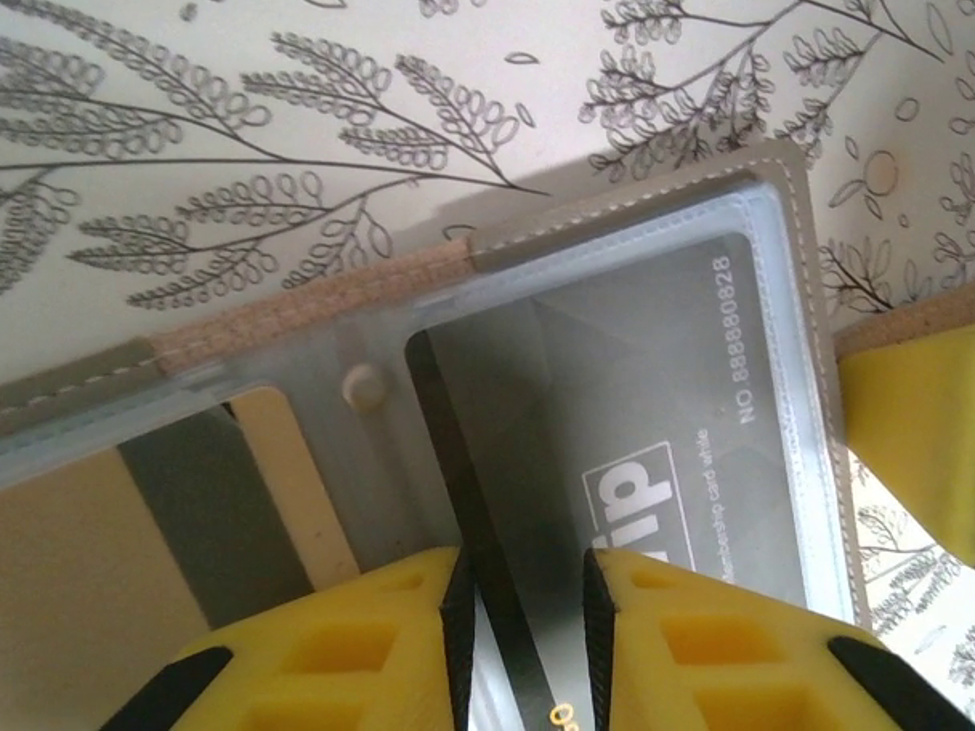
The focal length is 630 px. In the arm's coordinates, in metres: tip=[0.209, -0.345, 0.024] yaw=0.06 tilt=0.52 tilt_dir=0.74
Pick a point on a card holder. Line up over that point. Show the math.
Card holder: at (536, 390)
Going straight down, the gripper lands at: (530, 575)
Gap right in the picture ≈ 0.001 m
Gap up in the picture ≈ 0.029 m
Picture right, in the arm's axes = (cos(yaw), sin(yaw)) = (cos(0.06), sin(0.06)) = (0.998, 0.060)
Picture up, in the arm's axes = (-sin(yaw), cos(yaw)) = (-0.060, 0.998)
Move = gap right * picture right + gap up * picture up = 0.001 * (0.998, 0.060) + 0.029 * (-0.060, 0.998) = (-0.001, 0.029) m
New position = tip + move = (0.209, -0.345) + (-0.001, 0.029) = (0.208, -0.316) m
Distance to move = sqrt((-0.001)^2 + 0.029^2) = 0.029 m
Lined up before the move (within 0.02 m)? 0.029 >= 0.02, so no
